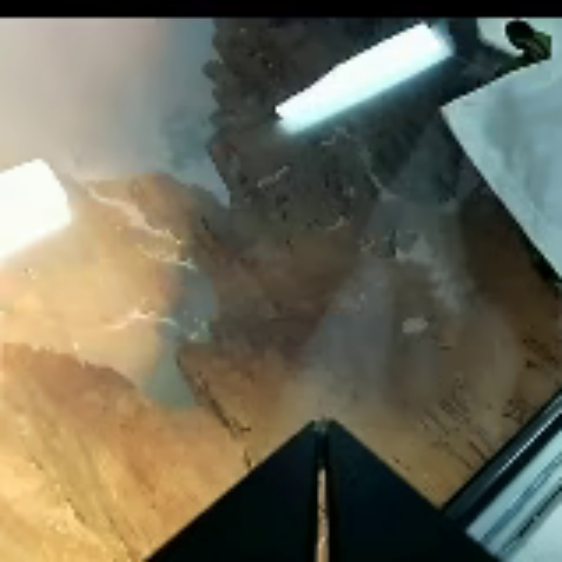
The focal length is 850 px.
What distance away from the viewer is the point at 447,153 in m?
0.826

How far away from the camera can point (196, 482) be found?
1.921ft

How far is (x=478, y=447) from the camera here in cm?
71.8

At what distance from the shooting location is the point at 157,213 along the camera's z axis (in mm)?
650

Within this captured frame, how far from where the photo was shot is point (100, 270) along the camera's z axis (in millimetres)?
611

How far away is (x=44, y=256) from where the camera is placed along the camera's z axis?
23.38 inches

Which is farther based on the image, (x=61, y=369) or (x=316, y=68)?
(x=316, y=68)

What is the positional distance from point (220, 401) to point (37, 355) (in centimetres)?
13.5

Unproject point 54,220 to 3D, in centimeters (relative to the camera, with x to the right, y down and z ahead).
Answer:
(-16.0, -4.2, 60.7)

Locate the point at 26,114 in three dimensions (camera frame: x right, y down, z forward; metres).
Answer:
(-0.185, -0.121, 0.628)

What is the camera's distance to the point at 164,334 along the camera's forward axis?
2.020 ft

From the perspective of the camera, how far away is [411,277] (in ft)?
2.459

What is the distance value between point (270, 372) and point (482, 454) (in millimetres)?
209

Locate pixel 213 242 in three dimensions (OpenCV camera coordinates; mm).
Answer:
(-52, -30, 665)

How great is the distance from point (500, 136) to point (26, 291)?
459mm

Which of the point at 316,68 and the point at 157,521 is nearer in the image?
the point at 157,521

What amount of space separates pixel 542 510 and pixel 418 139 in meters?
0.360

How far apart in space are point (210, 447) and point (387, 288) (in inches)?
8.80

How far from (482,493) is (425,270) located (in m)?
0.201

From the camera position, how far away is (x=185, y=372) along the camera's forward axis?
612mm
